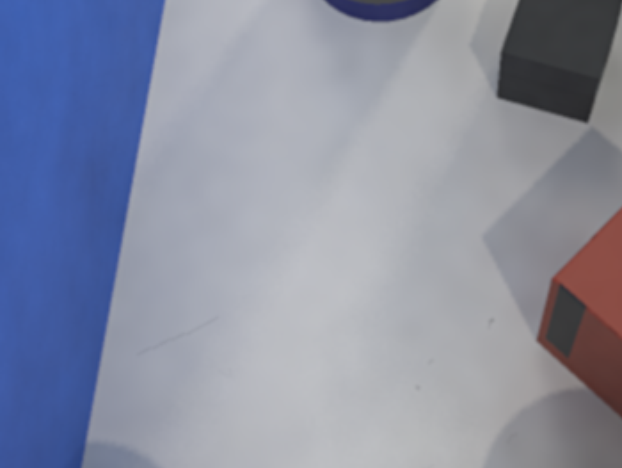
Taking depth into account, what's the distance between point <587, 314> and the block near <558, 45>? 12.2 centimetres
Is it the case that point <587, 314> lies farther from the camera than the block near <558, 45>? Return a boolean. false
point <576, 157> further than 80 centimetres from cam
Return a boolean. false
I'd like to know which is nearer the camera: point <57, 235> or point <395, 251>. point <57, 235>
